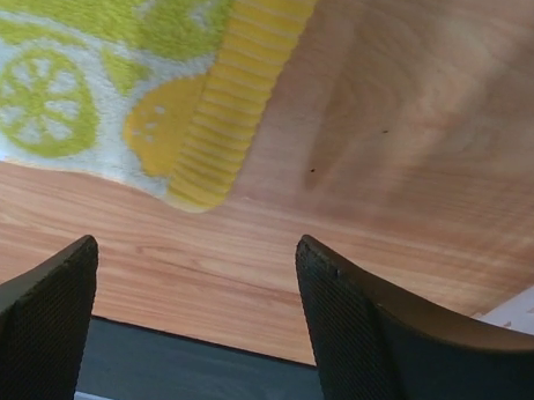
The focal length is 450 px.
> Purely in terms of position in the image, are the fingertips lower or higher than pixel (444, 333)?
Higher.
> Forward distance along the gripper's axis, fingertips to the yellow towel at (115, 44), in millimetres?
26 mm.
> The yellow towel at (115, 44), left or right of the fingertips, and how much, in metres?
0.022 m to the left.
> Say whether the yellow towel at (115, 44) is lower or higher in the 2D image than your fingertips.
Higher.
